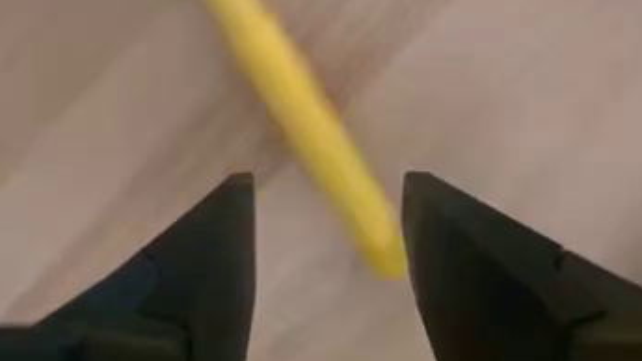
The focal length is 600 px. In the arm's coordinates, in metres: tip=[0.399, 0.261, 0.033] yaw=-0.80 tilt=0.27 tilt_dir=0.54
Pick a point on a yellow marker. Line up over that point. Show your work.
Yellow marker: at (272, 62)
Going straight down, the gripper lands at: (299, 172)
Offset right in the image ≈ -0.007 m
Offset up in the image ≈ 0.026 m
Image right, in the arm's axes = (cos(yaw), sin(yaw)) = (cos(-0.80), sin(-0.80)) = (0.697, -0.717)
Image up, in the arm's axes = (-sin(yaw), cos(yaw)) = (0.717, 0.697)
Move = offset right * image right + offset up * image up = -0.007 * (0.697, -0.717) + 0.026 * (0.717, 0.697) = (0.014, 0.023) m
Target = tip + move = (0.399, 0.261) + (0.014, 0.023) = (0.413, 0.284) m
Distance to move = sqrt(0.014^2 + 0.023^2) = 0.027 m
Lined up already (within 0.02 m)? 0.027 >= 0.02, so no
